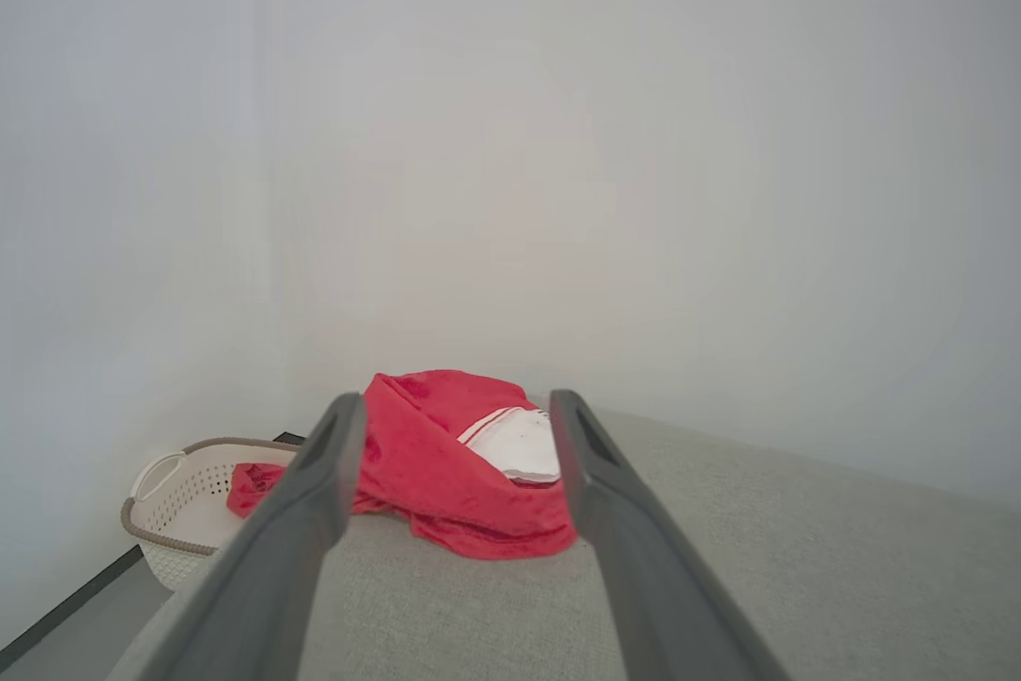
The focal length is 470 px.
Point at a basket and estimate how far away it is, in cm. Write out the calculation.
Location: (177, 516)
Edge pixels: (140, 546), (254, 439)
Size in pixels = √((254 − 140)² + (546 − 439)²) = 156 px
True size ≈ 25.3 cm
Depth = focal length × true size / size in pixels = 470 × 25.3 / 156 = 76.2 cm
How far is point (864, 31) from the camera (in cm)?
49.2
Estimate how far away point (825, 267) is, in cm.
58.8
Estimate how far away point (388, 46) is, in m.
0.658
